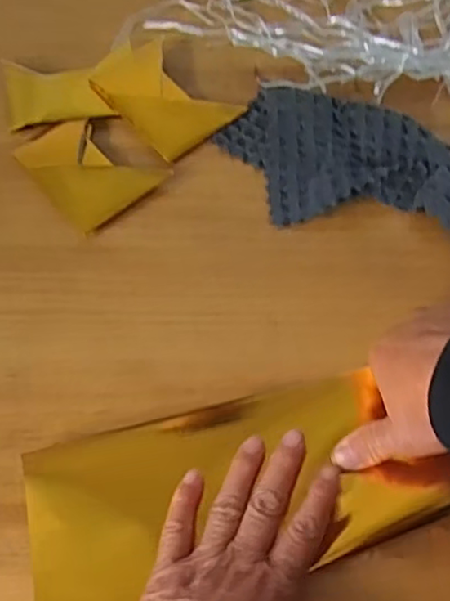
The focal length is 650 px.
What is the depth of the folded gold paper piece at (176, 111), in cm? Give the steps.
Endpoints: (115, 51), (209, 138)
Actual size ≈ 9.8 cm
Size in the image = √((209 - 115)² + (138 - 51)²) = 128 px
Depth = focal length × actual size / size in the image = 650 × 9.8 / 128 = 49.8 cm
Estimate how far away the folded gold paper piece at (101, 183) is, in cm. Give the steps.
Endpoints: (54, 126), (124, 212)
Actual size ≈ 8.0 cm
Size in the image = √((124 - 54)² + (212 - 126)²) = 111 px
Depth = focal length × actual size / size in the image = 650 × 8.0 / 111 = 46.8 cm
